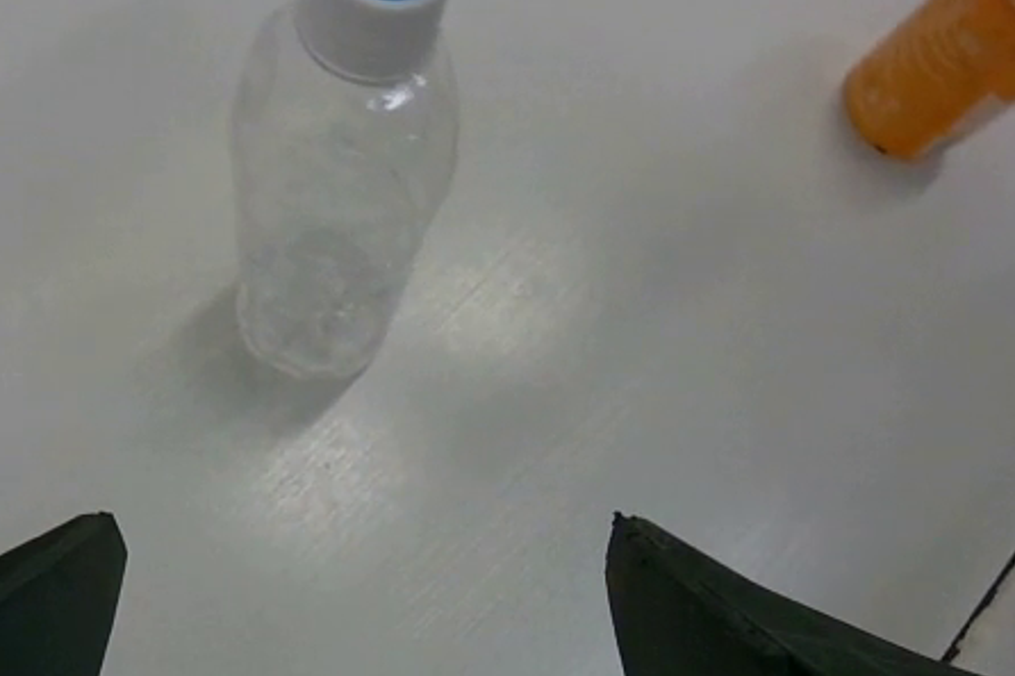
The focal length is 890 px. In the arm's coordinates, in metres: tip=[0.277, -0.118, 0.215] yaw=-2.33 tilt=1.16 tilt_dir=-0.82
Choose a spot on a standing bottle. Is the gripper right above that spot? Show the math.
Standing bottle: at (342, 178)
Spot straight below the gripper: (307, 628)
Offset right in the image ~ 0.002 m
Offset up in the image ~ 0.100 m
Image right, in the arm's axes = (cos(yaw), sin(yaw)) = (cos(-2.33), sin(-2.33)) = (-0.688, -0.725)
Image up, in the arm's axes = (-sin(yaw), cos(yaw)) = (0.725, -0.688)
Move = offset right * image right + offset up * image up = 0.002 * (-0.688, -0.725) + 0.100 * (0.725, -0.688) = (0.071, -0.070) m
Goal = tip + move = (0.277, -0.118) + (0.071, -0.070) = (0.348, -0.188) m
Distance to move = sqrt(0.071**2 + (-0.070)**2) = 0.100 m
Lined up (within 0.02 m)? 0.100 >= 0.02, so no
